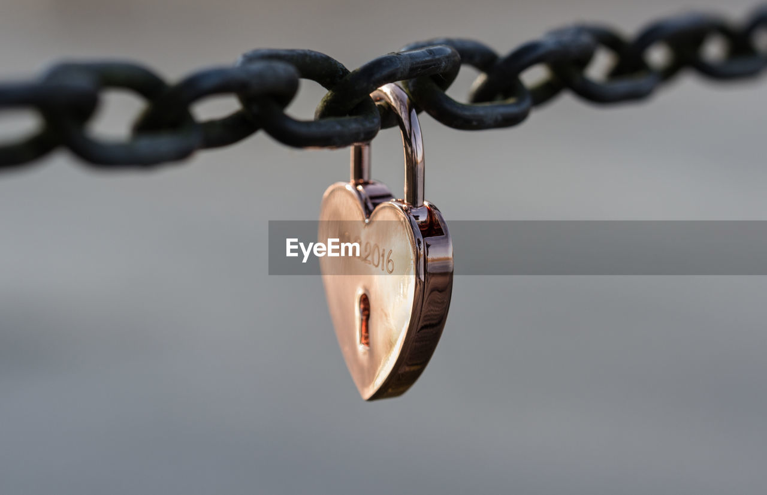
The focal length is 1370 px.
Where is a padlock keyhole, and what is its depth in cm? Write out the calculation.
Pixel: (364, 320)
Opposite edges: (364, 294), (366, 349)
Size in pixels = √((366 - 364)² + (349 - 294)²) = 55 px
Real size ≈ 1.3 cm
Distance = focal length · real size / size in pixels = 1370 · 1.3 / 55 = 32.4 cm
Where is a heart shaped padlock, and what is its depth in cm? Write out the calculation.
Pixel: (387, 266)
Opposite edges: (387, 84), (387, 395)
Size in pixels = 395 - 84 = 311 px
Real size ≈ 7.3 cm
Distance = focal length · real size / size in pixels = 1370 · 7.3 / 311 = 32.2 cm
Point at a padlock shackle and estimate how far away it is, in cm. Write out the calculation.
Pixel: (407, 142)
Opposite edges: (392, 82), (408, 204)
Size in pixels = √((408 - 392)² + (204 - 82)²) = 123 px
Real size ≈ 2.9 cm
Distance = focal length · real size / size in pixels = 1370 · 2.9 / 123 = 32.3 cm
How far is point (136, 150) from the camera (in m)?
0.25
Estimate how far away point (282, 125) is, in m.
0.28
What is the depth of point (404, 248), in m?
0.31
